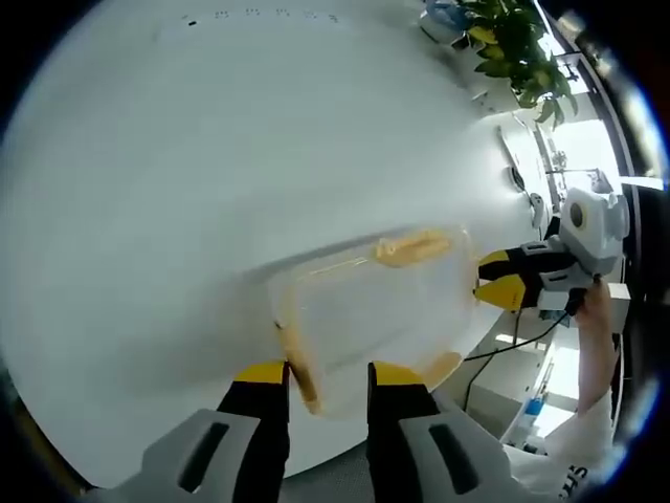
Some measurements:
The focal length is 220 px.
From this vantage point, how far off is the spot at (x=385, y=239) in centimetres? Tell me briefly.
Seen from the camera, the spot at (x=385, y=239) lies at a depth of 21.6 cm.

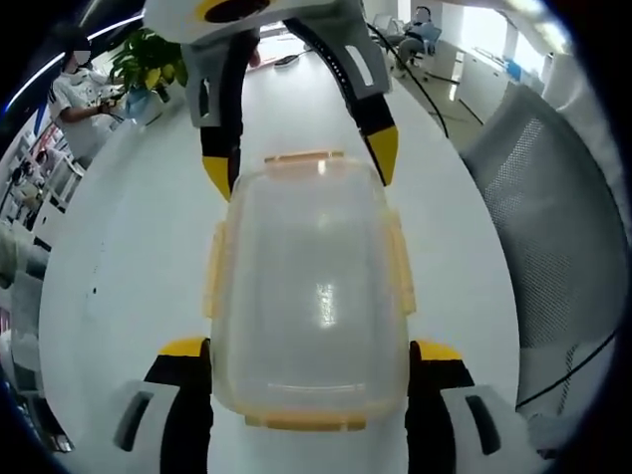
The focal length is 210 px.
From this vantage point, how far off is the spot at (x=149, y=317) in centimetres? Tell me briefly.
Seen from the camera, the spot at (x=149, y=317) lies at a depth of 17.9 cm.

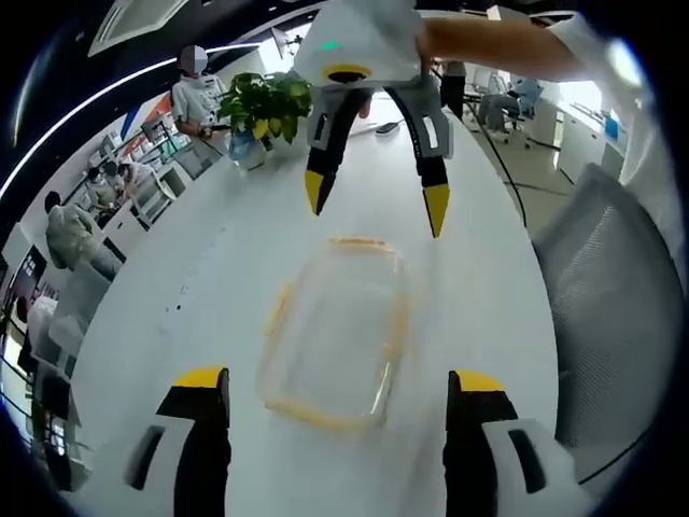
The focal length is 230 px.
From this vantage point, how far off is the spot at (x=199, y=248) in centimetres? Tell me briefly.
Seen from the camera, the spot at (x=199, y=248) lies at a depth of 47.0 cm.

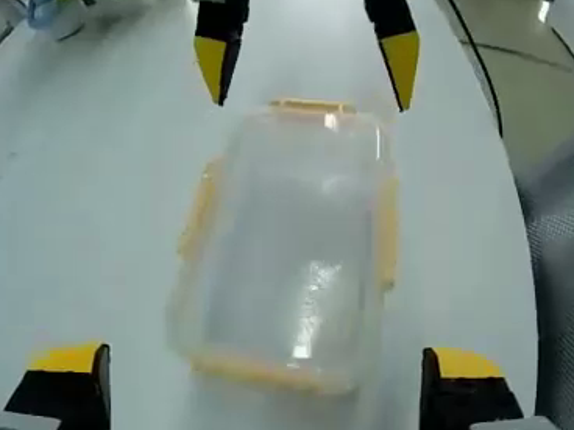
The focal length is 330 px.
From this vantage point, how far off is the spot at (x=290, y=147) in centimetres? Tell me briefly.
Seen from the camera, the spot at (x=290, y=147) lies at a depth of 30.6 cm.

